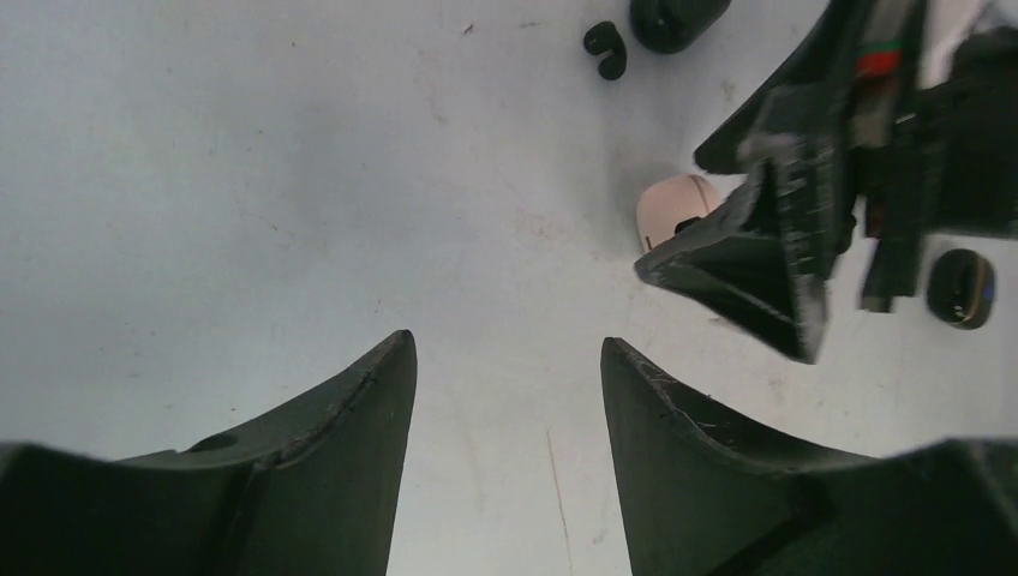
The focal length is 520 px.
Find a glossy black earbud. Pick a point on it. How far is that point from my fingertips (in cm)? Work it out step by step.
Where the fingertips would meet: at (504, 350), depth ~ 14.9 cm
Glossy black earbud: at (963, 276), depth ~ 34.4 cm
Forward = object depth - fingertip depth = 34.4 - 14.9 = 19.5 cm
Right of the fingertips ~ 30.6 cm
Down from the fingertips ~ -2.6 cm
Straight-line distance = sqrt(forward**2 + right**2 + down**2) = sqrt(19.5**2 + 30.6**2 + (-2.6)**2) = 36.4 cm
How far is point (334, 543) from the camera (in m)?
0.09
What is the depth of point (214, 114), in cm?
18.9
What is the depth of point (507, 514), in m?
0.23
